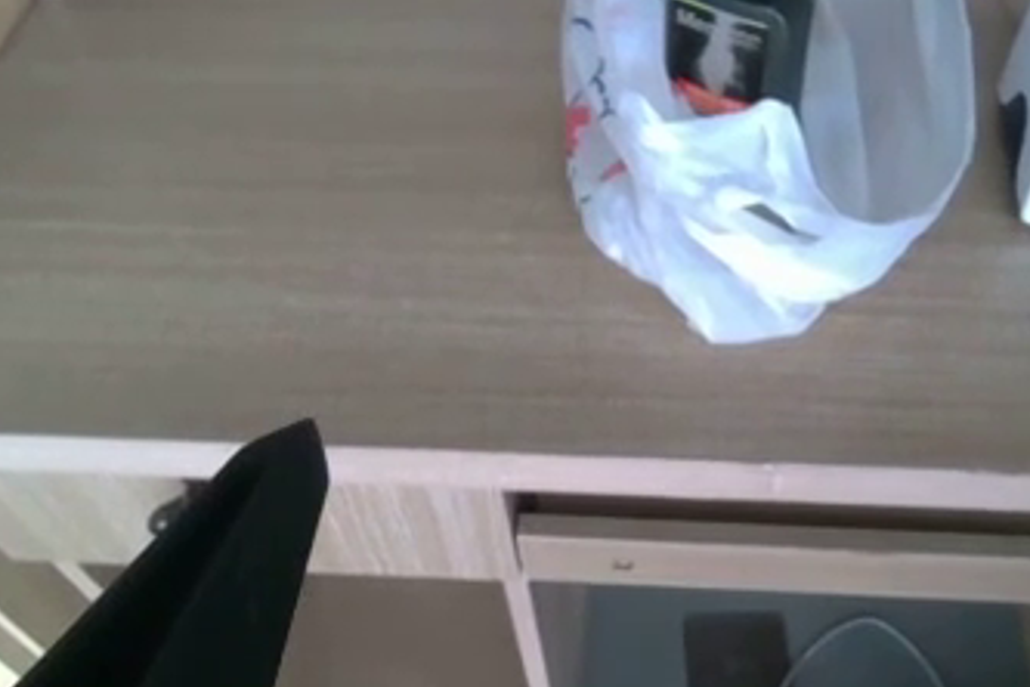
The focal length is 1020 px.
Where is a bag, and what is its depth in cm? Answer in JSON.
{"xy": [756, 208], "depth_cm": 38.1}
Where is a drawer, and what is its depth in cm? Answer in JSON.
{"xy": [63, 518], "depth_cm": 52.4}
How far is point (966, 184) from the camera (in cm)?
53.4
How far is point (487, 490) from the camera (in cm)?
48.8
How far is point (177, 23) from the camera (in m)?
0.61
